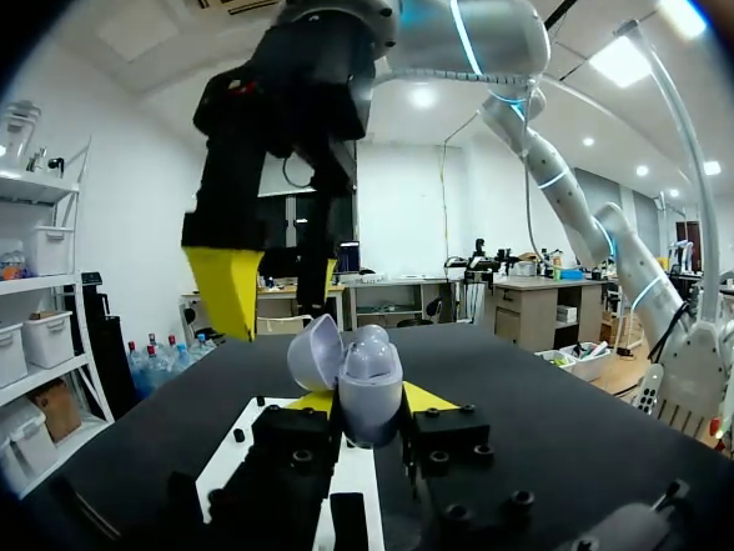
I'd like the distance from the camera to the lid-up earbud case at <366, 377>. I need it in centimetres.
Close to 9.2 centimetres.

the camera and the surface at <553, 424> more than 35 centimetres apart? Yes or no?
No

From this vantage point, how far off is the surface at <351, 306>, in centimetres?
It's roughly 248.4 centimetres from the lens.

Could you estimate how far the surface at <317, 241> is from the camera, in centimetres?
Around 17.8 centimetres.

